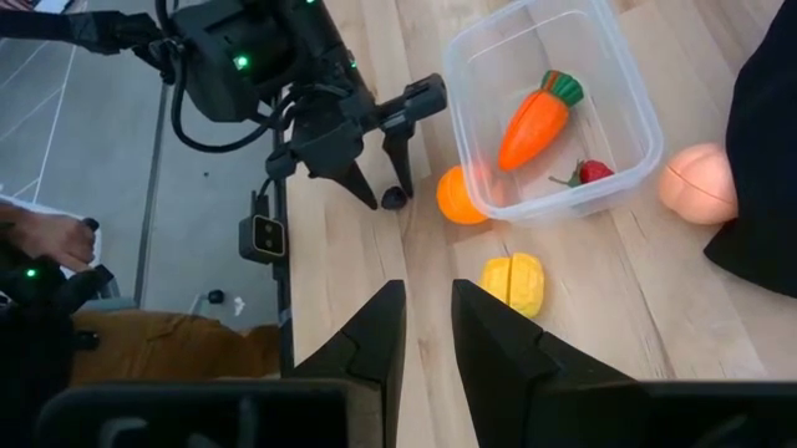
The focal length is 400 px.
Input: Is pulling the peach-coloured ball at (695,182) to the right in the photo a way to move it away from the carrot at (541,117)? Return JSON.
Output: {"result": "yes"}
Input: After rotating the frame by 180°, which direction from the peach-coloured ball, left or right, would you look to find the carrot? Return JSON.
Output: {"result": "right"}
